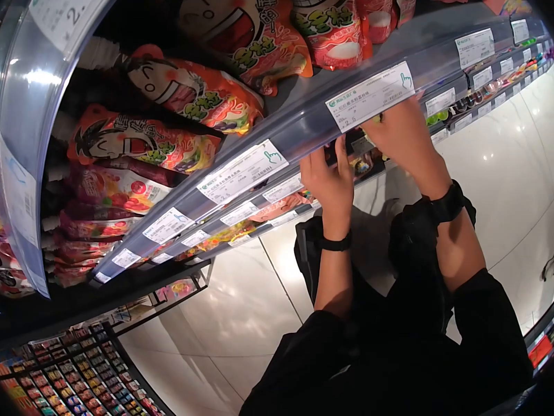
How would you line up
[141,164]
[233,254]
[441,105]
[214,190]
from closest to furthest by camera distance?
[141,164]
[214,190]
[441,105]
[233,254]

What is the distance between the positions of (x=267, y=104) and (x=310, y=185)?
15.7 cm

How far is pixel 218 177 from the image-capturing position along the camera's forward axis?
223 mm

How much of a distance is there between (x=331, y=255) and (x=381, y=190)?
0.512m

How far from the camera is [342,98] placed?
17.0 cm

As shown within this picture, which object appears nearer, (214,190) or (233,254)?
(214,190)

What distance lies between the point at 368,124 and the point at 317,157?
0.093m

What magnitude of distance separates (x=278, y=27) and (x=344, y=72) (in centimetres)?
8.4

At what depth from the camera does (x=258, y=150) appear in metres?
0.203

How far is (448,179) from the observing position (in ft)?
0.676

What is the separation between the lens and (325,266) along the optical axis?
37.9cm

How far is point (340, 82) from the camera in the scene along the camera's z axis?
16.5cm

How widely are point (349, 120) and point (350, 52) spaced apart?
7.1 cm

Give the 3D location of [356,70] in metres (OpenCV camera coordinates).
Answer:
(0.075, -0.126, 0.157)

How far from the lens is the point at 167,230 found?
28.2cm

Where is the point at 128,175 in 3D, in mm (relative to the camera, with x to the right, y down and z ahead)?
(-156, -33, 182)

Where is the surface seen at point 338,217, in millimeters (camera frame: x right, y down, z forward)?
(98, 15, 333)

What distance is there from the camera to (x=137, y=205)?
0.703ft

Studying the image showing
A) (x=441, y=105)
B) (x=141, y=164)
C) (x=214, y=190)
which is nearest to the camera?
(x=141, y=164)

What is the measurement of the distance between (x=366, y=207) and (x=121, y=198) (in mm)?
784

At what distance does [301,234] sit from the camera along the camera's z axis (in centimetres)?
38.9
